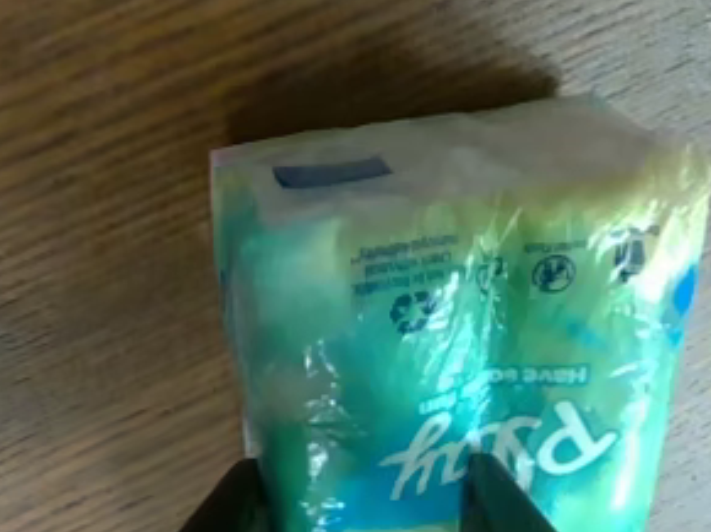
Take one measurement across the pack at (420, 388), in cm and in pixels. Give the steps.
Real size ≈ 5.0 cm
Edges: (243, 411), (678, 355)
Size in pixels = √((678 − 243)² + (411 − 355)²) = 439 px
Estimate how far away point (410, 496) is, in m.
0.088
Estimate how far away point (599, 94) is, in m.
0.109
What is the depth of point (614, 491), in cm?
9.9
